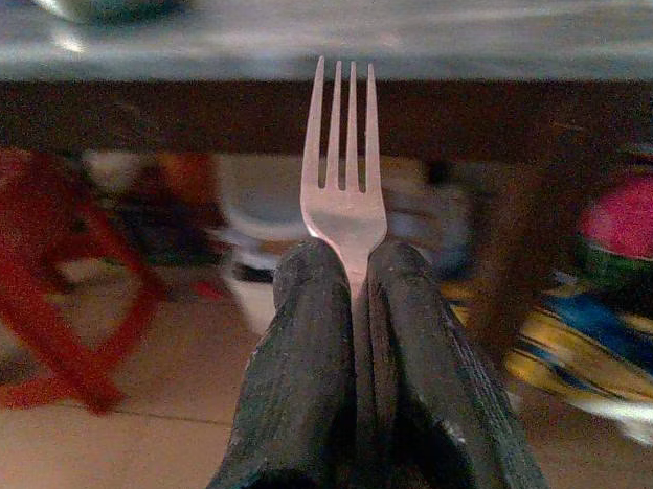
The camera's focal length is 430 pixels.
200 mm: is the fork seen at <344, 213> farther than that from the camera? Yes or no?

no

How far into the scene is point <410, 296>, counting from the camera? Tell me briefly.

In camera coordinates, point <410, 296> has a depth of 73 mm.

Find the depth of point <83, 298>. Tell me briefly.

Point <83, 298> has a depth from the camera of 1019 mm.

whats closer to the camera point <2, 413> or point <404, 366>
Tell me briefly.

Comparing point <2, 413> with point <404, 366>, the nearer to the camera is point <404, 366>.

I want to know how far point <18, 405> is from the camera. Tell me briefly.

The estimated depth of point <18, 405> from the camera is 852 mm.

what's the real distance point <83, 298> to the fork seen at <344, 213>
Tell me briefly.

The Euclidean distance from point <83, 298> to the fork seen at <344, 213> measures 1097 mm.

